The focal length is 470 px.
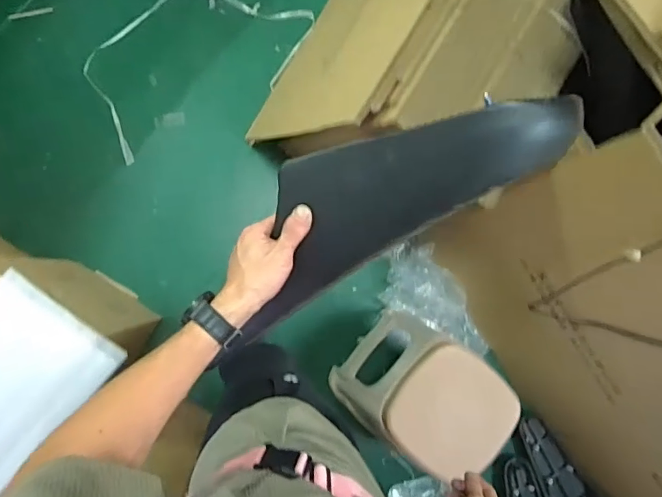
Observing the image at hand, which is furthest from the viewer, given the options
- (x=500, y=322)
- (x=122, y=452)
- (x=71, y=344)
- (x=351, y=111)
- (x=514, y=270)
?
(x=500, y=322)

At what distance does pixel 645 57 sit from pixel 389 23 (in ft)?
1.778

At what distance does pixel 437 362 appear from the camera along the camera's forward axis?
1.071 m

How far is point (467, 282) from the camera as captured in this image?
1411 mm

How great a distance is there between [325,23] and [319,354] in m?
1.013

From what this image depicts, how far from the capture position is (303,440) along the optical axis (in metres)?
0.571

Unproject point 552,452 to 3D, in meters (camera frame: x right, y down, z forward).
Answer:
(0.713, 0.657, 1.514)

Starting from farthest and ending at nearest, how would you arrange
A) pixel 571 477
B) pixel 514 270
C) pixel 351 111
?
1. pixel 571 477
2. pixel 514 270
3. pixel 351 111

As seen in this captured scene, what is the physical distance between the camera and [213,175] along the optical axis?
145.3cm

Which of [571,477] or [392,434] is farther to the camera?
[571,477]

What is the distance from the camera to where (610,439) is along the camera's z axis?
1.302 m

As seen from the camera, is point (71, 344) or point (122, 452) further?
point (71, 344)

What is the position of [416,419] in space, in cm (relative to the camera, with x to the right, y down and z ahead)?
(19.3, 38.7, 106.3)

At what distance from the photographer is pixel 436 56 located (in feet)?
3.056

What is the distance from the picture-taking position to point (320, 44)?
1.360 meters

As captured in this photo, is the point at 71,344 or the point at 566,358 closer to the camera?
the point at 71,344

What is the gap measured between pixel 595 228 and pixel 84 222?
4.438 ft

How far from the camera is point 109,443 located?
0.403 metres

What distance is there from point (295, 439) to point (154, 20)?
143.2 cm

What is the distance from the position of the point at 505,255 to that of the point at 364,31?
0.669m

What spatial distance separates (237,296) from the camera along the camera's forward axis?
46.8cm

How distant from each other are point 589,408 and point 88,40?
193.5cm

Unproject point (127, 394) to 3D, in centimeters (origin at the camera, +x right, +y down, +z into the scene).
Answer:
(-18.5, 13.3, 42.4)
